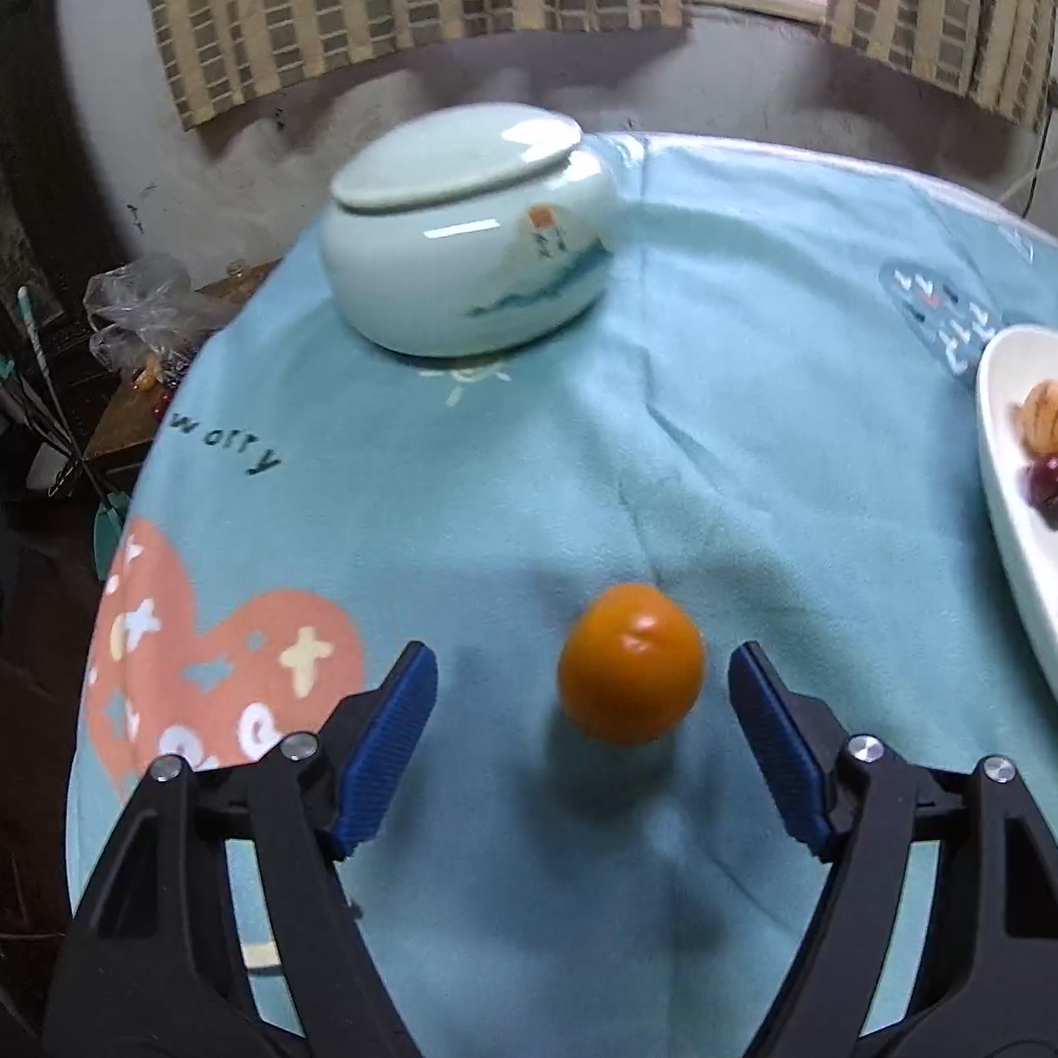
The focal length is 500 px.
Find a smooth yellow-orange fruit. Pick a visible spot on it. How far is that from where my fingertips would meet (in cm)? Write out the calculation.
Where the fingertips would meet: at (580, 646), depth ≈ 13.1 cm
Smooth yellow-orange fruit: at (632, 655), depth ≈ 10.5 cm
Forward = object depth − fingertip depth = 10.5 − 13.1 = -2.6 cm
Right of the fingertips ≈ 1.1 cm
Down from the fingertips ≈ -0.5 cm
Distance = √(forward² + right² + down²) = √((-2.6)² + 1.1² + (-0.5)²) = 2.9 cm
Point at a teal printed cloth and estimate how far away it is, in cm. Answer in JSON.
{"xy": [750, 431], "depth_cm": 17.3}
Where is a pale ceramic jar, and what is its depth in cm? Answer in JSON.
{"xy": [469, 225], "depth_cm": 14.8}
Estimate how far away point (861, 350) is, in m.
0.196
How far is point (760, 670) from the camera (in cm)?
9.9
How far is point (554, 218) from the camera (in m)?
0.155
